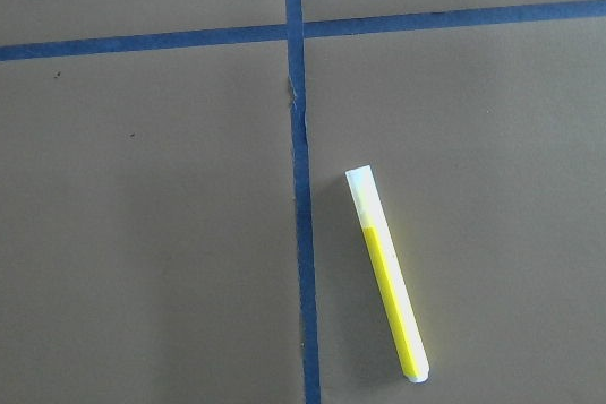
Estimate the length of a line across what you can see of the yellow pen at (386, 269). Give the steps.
True span ≈ 13.4 cm
Edges: (358, 167), (419, 382)
Span in the image = √((419 − 358)² + (382 − 167)²) = 223 px
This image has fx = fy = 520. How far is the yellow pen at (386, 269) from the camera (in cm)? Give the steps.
Depth = focal length × true span ÷ span in the image = 520 × 13.4 ÷ 223 = 31.2 cm
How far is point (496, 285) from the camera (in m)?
0.321
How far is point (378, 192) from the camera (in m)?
0.327
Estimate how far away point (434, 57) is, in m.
0.324
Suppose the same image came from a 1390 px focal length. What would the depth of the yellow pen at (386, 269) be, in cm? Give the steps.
Depth = focal length × true span ÷ span in the image = 1390 × 13.4 ÷ 223 = 83.5 cm
